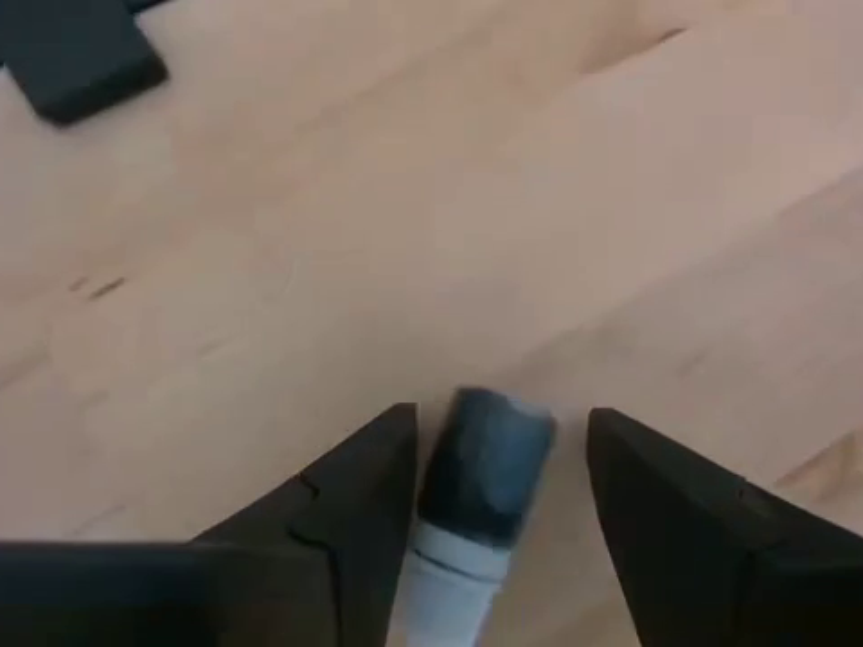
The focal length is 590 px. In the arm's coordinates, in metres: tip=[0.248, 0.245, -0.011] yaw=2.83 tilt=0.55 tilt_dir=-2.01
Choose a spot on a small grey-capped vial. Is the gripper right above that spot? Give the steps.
Small grey-capped vial: at (491, 455)
Spot straight below the gripper: (515, 426)
Error right in the image ≈ -0.006 m
Error up in the image ≈ -0.005 m
Image right, in the arm's axes = (cos(yaw), sin(yaw)) = (cos(2.83), sin(2.83)) = (-0.952, 0.307)
Image up, in the arm's axes = (-sin(yaw), cos(yaw)) = (-0.307, -0.952)
Move = error right · image right + error up · image up = -0.006 · (-0.952, 0.307) + (-0.005) · (-0.307, -0.952) = (0.007, 0.003) m
Target = tip + move = (0.248, 0.245) + (0.007, 0.003) = (0.255, 0.248) m
Distance to move = √(0.007² + 0.003²) = 0.008 m
Lined up (within 0.02 m)? 0.008 < 0.02, so yes
